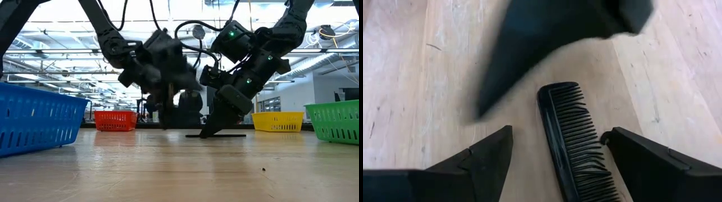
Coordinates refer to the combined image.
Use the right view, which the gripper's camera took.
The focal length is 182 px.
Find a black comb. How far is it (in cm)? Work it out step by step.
Position in the image: (573, 146)
Opposite edges: (551, 155), (598, 138)
Span in the image = sqrt((598 - 551)**2 + (155 - 138)**2) = 50 px
True span ~ 3.0 cm
Distance from the camera = focal length * true span / span in the image = 182 * 3.0 / 50 = 10.9 cm
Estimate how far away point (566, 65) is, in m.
0.123
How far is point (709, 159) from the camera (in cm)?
10.7
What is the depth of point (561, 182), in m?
0.101
